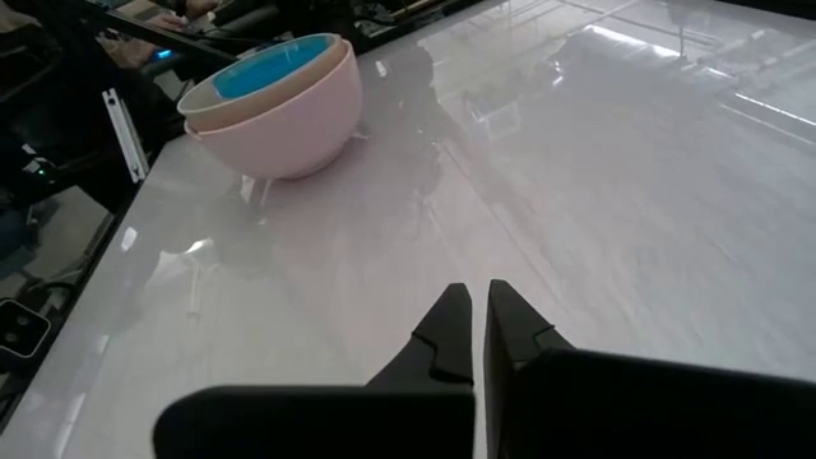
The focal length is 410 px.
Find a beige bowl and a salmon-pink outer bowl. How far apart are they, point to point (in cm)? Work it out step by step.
Beige bowl: at (211, 112), depth ≈ 37.1 cm
Salmon-pink outer bowl: at (278, 145), depth ≈ 38.2 cm
Offset in the image plane ≈ 6.5 cm
Depth offset = 38.2 − 37.1 = 1.1 cm
Total distance = √(offset in the image plane² + depth offset²) = √(6.5² + 1.1²) = 6.6 cm
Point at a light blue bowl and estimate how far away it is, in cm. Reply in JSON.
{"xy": [264, 68], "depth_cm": 47.3}
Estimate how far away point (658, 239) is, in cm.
24.4
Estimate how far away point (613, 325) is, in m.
0.216
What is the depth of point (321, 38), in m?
0.433
